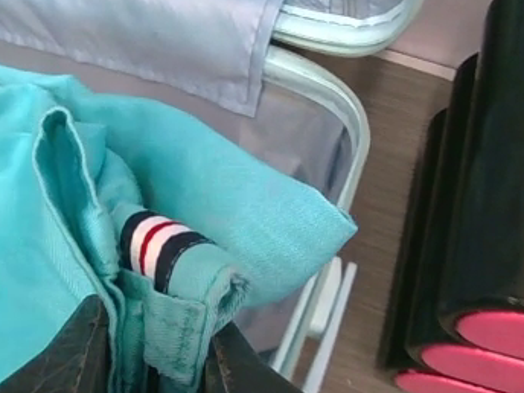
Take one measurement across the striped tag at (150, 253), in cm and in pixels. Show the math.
True span ≈ 1.4 cm
Edge pixels: (137, 272), (176, 221)
Span in pixels = √((176 − 137)² + (272 − 221)²) = 64 px
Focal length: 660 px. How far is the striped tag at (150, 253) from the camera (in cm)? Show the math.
Depth = focal length × true span / span in pixels = 660 × 1.4 / 64 = 14.4 cm
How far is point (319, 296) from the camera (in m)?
0.354
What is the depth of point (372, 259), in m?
0.472
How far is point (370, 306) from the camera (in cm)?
45.8
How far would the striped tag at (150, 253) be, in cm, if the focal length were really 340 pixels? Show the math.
Depth = focal length × true span / span in pixels = 340 × 1.4 / 64 = 7.4 cm
